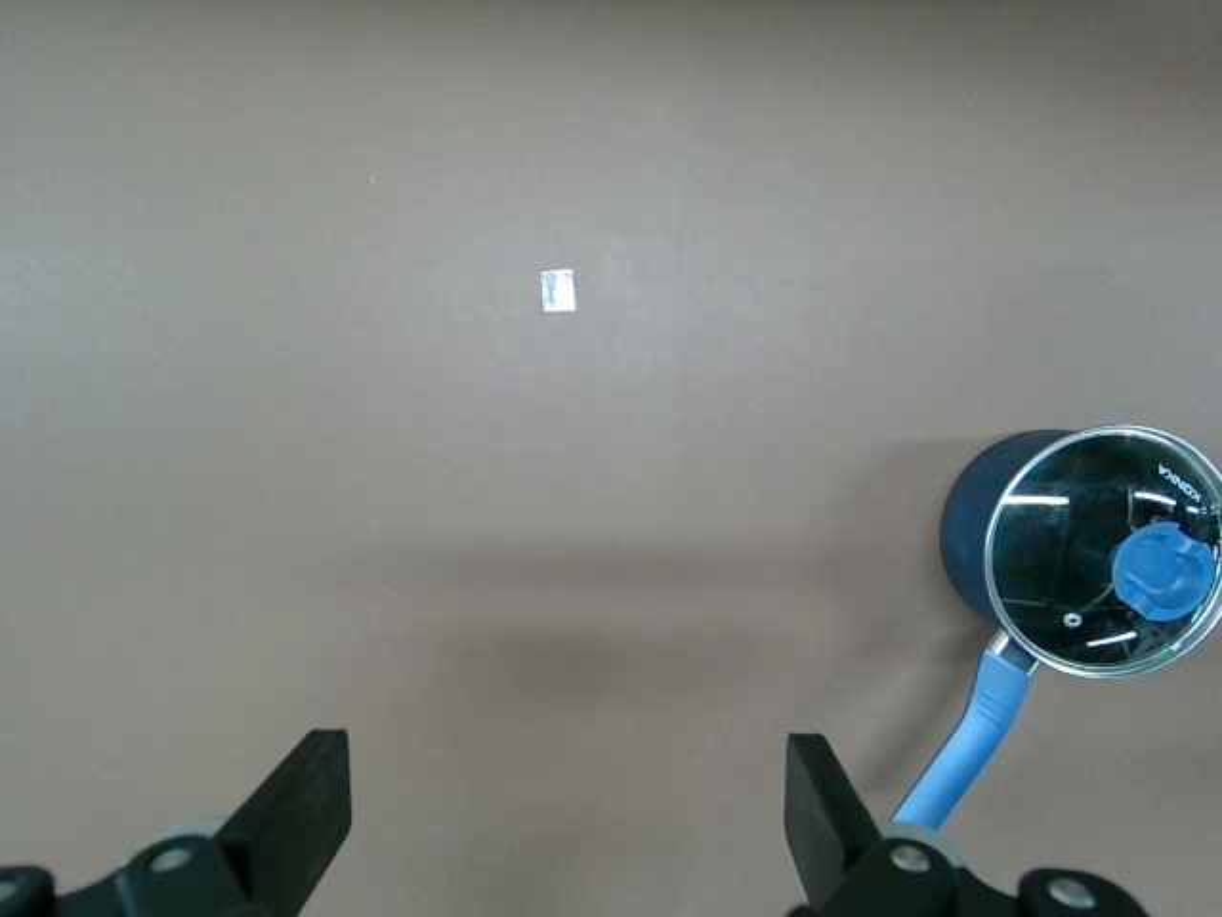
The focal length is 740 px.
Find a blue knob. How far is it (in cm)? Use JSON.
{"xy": [1165, 572], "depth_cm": 44.5}
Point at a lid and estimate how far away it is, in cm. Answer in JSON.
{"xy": [1100, 553], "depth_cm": 48.0}
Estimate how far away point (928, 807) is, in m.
0.49
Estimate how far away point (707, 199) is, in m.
0.55
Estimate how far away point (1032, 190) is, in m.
0.55
